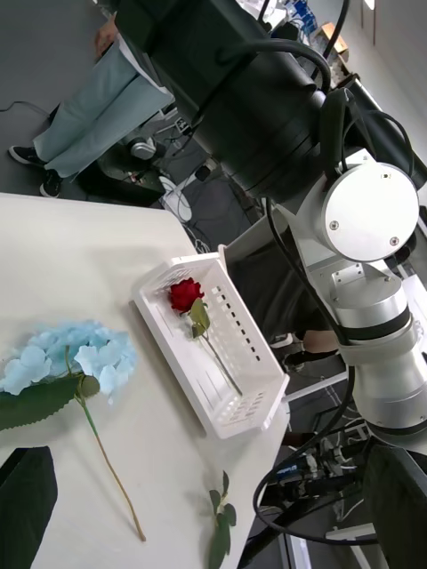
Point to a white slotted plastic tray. (258, 373)
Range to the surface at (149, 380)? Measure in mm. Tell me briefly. Roughly 625 mm.
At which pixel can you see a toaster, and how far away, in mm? This photo doesn't show any toaster.
